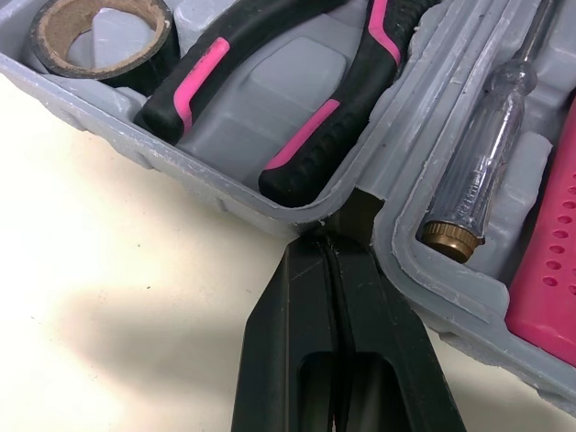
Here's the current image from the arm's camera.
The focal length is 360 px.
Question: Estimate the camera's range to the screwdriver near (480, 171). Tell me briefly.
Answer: Somewhere near 94 mm.

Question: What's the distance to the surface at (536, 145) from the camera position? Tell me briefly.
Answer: Roughly 102 mm from the viewpoint.

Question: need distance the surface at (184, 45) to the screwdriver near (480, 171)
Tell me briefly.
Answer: Just about 93 mm.

